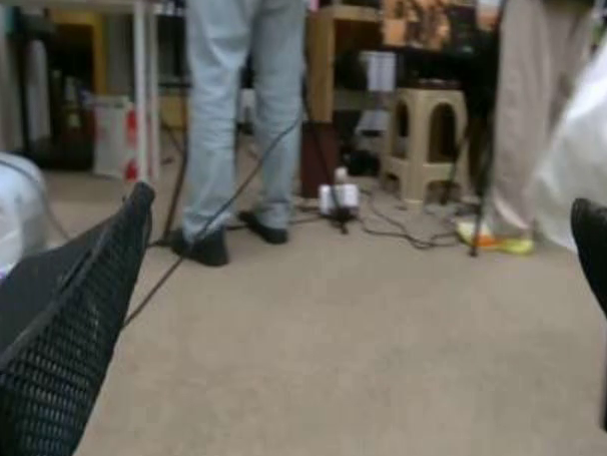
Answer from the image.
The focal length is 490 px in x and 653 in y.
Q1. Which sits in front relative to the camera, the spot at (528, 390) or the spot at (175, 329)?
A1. The closer one is the spot at (528, 390).

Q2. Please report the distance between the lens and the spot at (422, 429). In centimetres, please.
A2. The camera is 85 cm from the spot at (422, 429).

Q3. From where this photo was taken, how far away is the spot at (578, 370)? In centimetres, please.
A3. 102 cm.

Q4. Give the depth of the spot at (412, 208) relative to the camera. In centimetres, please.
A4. Close to 203 cm.

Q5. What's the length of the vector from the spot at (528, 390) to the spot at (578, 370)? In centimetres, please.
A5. ~16 cm

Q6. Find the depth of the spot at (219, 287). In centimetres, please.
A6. Depth: 133 cm.

